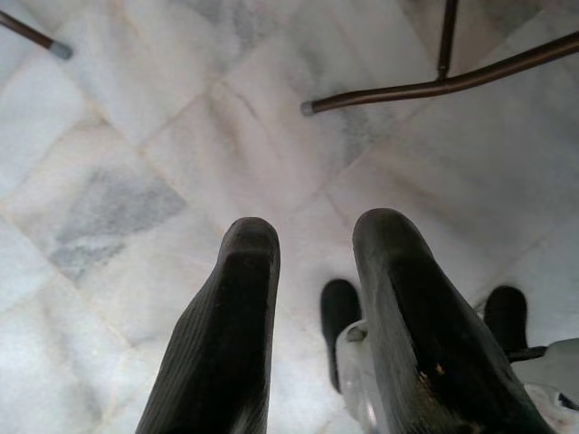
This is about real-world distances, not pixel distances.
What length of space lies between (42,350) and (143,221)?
0.964 feet

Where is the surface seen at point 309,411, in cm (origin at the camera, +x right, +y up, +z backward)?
(2.9, -34.3, -64.3)

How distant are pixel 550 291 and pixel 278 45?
0.669m

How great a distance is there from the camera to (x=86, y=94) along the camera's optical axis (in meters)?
0.672

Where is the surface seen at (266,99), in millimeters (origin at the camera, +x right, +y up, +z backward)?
(-49, 216, -674)

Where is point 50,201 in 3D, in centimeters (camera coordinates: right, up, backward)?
(-44.3, 2.9, -66.4)

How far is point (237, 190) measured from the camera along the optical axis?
665mm

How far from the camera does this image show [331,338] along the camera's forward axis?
0.629 m

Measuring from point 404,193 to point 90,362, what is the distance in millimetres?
641

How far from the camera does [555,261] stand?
66.0 cm

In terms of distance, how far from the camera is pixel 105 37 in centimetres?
67.8

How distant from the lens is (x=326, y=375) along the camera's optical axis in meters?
0.649

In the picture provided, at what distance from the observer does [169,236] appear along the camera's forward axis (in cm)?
66.0

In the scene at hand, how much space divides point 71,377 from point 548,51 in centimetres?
86.5

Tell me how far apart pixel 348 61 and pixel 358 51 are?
27mm

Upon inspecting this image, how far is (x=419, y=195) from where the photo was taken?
26.25 inches

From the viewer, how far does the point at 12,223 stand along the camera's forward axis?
663 mm

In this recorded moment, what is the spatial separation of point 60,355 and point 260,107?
0.576 meters
